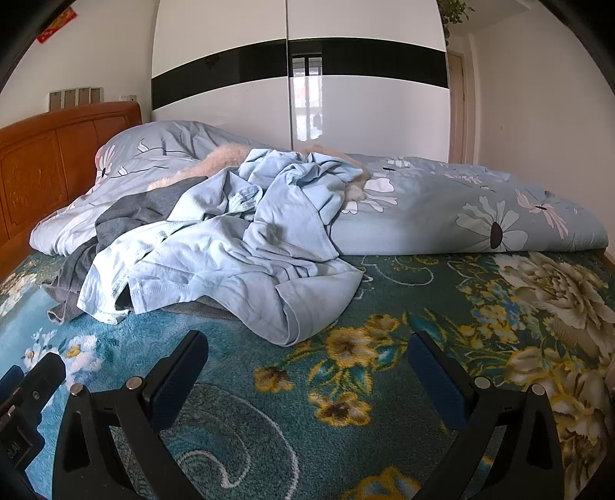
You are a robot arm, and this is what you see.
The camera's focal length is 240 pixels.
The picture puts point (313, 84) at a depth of 1.05m.
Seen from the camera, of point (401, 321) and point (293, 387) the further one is point (401, 321).
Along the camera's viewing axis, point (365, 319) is 0.20m out.
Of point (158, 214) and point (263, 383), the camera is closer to point (263, 383).
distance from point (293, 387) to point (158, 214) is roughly 0.24m
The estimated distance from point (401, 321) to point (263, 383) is 0.13m.
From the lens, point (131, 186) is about 0.52m away.
